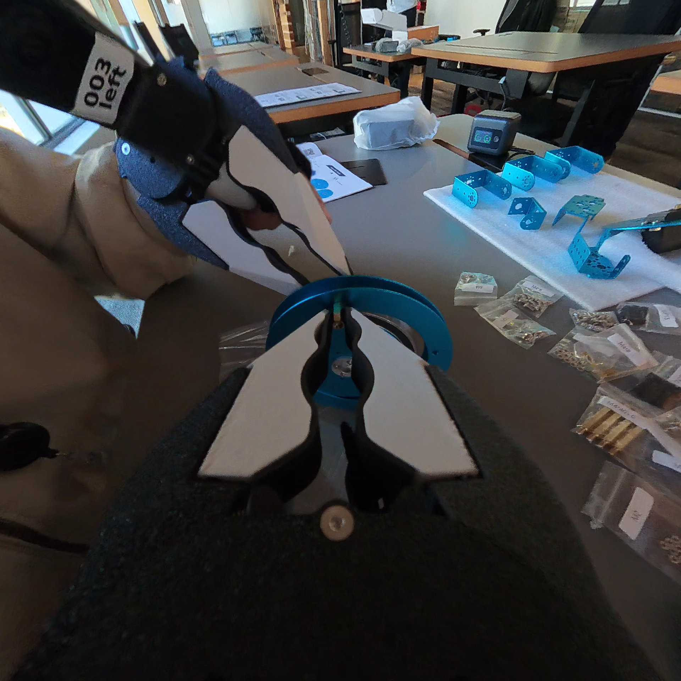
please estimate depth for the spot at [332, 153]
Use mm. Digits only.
636
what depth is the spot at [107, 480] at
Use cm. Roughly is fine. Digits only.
21
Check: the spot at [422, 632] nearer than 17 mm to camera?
no
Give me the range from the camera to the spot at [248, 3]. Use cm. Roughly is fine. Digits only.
494
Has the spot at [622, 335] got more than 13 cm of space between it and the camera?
yes
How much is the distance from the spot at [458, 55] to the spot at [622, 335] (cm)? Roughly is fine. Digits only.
195
